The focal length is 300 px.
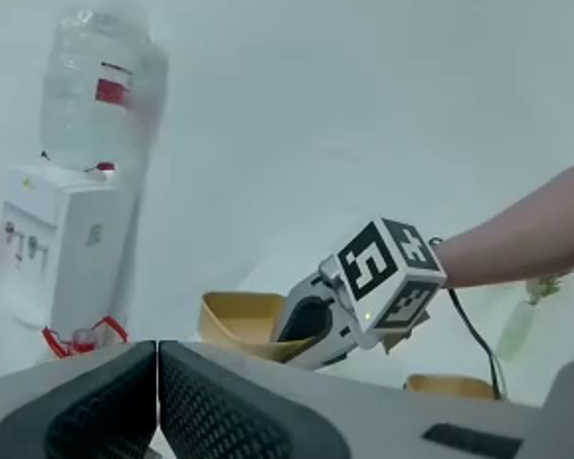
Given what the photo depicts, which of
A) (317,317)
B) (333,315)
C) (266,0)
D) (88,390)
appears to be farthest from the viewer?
(266,0)

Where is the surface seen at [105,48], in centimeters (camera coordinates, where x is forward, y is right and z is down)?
(57.5, -41.8, -46.7)

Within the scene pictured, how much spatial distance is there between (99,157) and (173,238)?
320 mm

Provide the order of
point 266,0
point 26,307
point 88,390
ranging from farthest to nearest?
point 266,0 → point 26,307 → point 88,390

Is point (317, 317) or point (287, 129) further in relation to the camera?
point (287, 129)

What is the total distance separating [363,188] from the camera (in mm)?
759

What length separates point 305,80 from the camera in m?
0.738

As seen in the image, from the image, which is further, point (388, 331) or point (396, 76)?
point (396, 76)

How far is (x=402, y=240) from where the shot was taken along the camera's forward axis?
270mm

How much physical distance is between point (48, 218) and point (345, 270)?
65.2cm

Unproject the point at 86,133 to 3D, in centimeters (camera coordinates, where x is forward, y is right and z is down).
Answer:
(61.5, -49.3, -24.9)

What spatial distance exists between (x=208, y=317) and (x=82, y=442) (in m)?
0.287

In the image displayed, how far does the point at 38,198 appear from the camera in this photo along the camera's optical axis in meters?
0.543

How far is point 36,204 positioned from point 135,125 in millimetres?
401

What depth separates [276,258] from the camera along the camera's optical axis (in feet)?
2.643

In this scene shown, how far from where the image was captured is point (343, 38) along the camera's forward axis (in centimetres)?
71.5

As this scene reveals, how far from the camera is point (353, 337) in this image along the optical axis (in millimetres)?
303

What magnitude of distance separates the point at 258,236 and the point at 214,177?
199 mm

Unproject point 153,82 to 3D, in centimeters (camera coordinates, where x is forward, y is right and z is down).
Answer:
(78.0, -37.4, -45.4)

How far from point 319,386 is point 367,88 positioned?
2.532ft

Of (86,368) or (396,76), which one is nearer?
(86,368)

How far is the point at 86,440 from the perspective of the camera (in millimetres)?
55

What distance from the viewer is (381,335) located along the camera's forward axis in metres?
0.284
